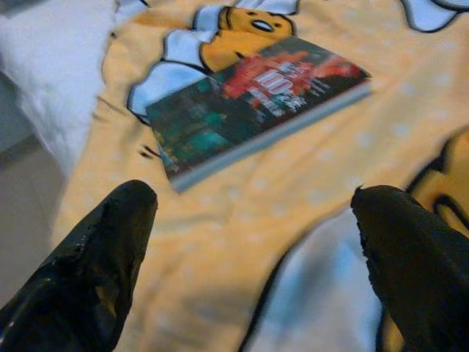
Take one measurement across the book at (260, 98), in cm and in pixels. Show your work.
Real size ~ 19.4 cm
Edge pixels: (160, 151), (341, 56)
Apparent size = sqrt((341 - 160)**2 + (151 - 56)**2) = 204 px
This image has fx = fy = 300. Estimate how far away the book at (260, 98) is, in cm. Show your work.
Distance = focal length * real size / apparent size = 300 * 19.4 / 204 = 28.5 cm
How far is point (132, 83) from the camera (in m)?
0.348
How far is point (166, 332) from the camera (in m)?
0.169
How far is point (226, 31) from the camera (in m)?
0.380
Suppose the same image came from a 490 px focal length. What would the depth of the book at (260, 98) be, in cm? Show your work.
Distance = focal length * real size / apparent size = 490 * 19.4 / 204 = 46.6 cm
